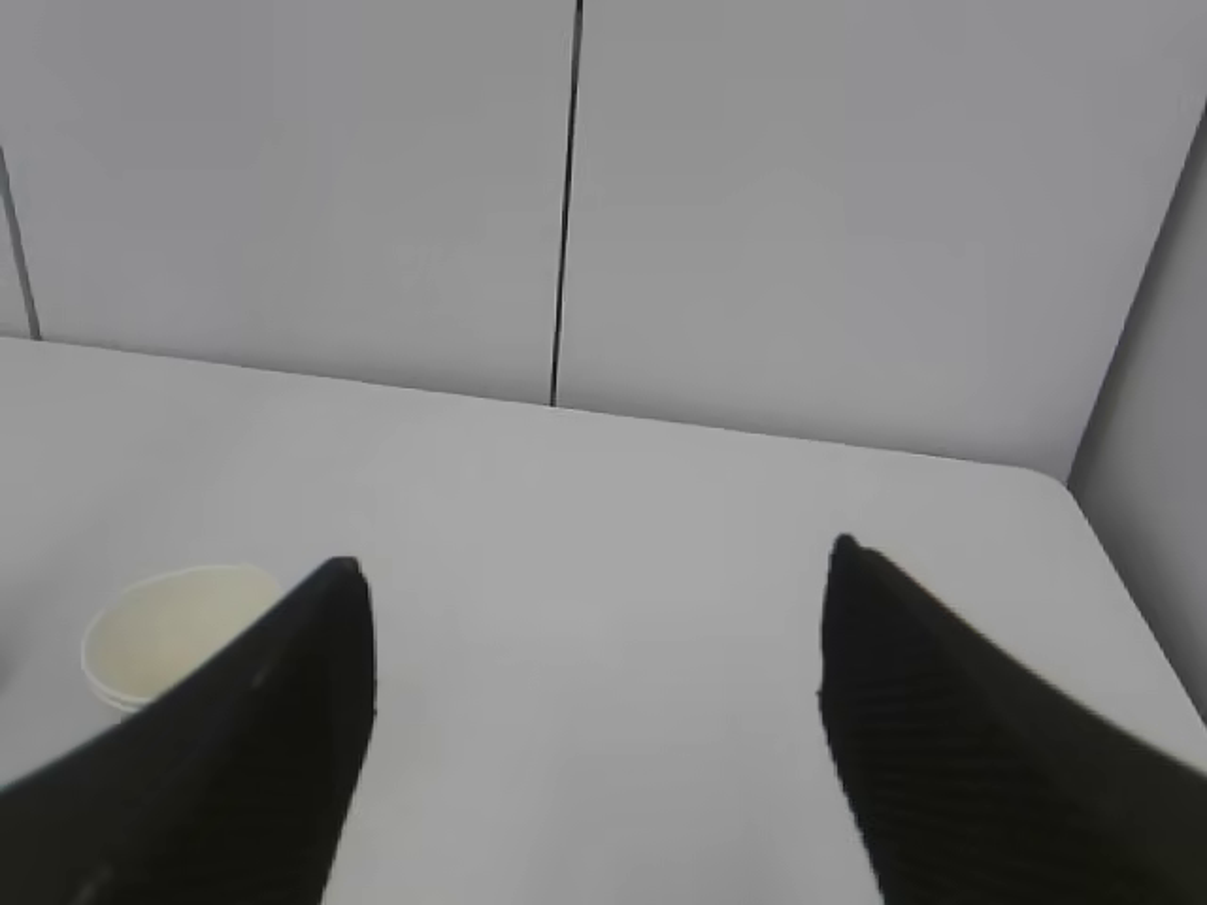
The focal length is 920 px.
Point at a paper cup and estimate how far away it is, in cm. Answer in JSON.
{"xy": [168, 632], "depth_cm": 36.9}
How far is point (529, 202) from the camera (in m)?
0.646
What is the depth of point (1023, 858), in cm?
7.2
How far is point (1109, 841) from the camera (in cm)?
6.2
